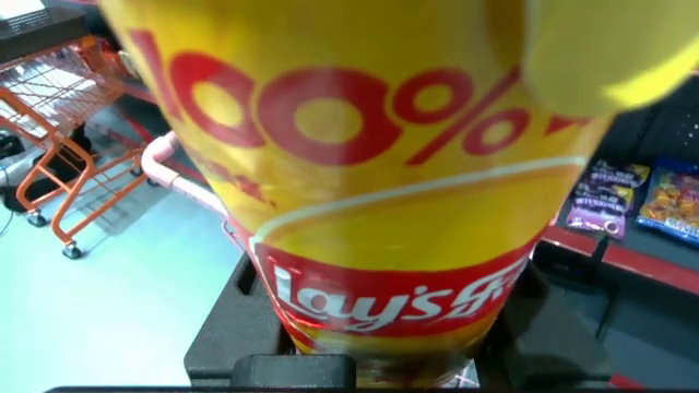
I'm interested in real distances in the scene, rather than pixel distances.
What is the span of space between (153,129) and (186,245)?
987mm

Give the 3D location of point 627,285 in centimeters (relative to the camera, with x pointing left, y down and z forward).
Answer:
(-81.6, 24.4, 103.8)

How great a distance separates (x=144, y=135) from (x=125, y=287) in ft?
3.332

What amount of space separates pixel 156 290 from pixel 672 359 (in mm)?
1713

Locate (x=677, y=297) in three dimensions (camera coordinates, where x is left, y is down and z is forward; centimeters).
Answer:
(-92.4, 26.8, 99.8)

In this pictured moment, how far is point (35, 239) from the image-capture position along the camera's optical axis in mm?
1785

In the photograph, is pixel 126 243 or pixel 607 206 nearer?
pixel 607 206

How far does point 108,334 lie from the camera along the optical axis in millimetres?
1355

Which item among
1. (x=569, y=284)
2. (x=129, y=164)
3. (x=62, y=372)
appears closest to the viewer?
(x=569, y=284)

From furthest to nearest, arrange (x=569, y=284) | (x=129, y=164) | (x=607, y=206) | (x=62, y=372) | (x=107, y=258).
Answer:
(x=129, y=164)
(x=107, y=258)
(x=62, y=372)
(x=569, y=284)
(x=607, y=206)

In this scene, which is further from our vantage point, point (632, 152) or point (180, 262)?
point (180, 262)

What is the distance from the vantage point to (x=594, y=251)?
0.743 meters

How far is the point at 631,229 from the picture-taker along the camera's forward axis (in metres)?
0.730

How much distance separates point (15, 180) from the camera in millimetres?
1829

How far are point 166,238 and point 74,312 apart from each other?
0.447 metres

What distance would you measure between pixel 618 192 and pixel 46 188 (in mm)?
2543

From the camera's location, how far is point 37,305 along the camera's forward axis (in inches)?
59.51

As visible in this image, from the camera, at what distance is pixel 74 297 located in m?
1.503

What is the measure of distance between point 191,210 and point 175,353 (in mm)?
679

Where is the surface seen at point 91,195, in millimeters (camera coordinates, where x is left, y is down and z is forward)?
(1407, -35, 1910)

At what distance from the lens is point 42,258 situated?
169.3cm

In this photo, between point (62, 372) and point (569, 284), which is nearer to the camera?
point (569, 284)

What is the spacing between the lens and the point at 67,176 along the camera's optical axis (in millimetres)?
1914
